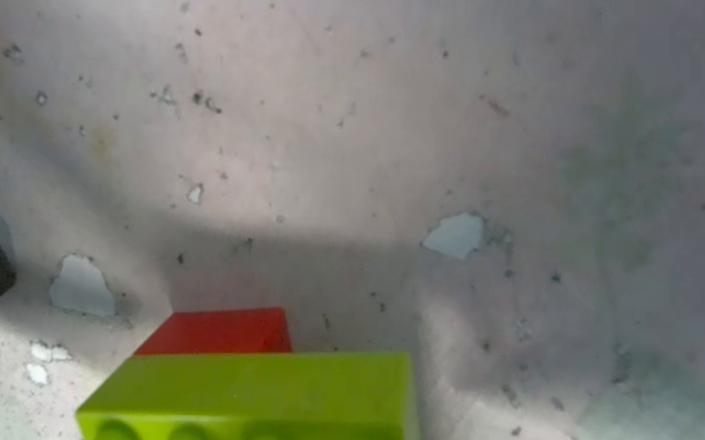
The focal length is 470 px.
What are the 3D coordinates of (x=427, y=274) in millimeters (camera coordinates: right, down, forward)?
(16, 12, 107)

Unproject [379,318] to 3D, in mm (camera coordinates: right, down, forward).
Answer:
(6, 22, 113)

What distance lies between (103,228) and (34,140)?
2.7 cm

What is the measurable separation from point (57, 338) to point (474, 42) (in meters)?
0.133

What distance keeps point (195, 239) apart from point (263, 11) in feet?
0.171

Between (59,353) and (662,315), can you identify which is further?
(59,353)

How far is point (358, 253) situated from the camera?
10.9cm

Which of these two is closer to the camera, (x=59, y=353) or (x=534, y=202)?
(x=534, y=202)

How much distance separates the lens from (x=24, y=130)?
0.114 meters

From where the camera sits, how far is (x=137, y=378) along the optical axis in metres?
0.090

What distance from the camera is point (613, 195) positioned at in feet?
0.318

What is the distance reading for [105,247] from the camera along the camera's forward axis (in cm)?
12.0

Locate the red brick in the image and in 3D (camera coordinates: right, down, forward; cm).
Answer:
[221,330], at (-3.1, 2.5, 10.9)

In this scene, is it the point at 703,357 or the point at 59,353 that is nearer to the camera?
the point at 703,357

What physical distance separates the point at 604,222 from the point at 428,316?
39 millimetres

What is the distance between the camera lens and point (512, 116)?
0.315 ft

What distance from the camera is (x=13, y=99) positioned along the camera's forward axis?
0.112m

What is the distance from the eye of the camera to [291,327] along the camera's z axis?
0.384 feet
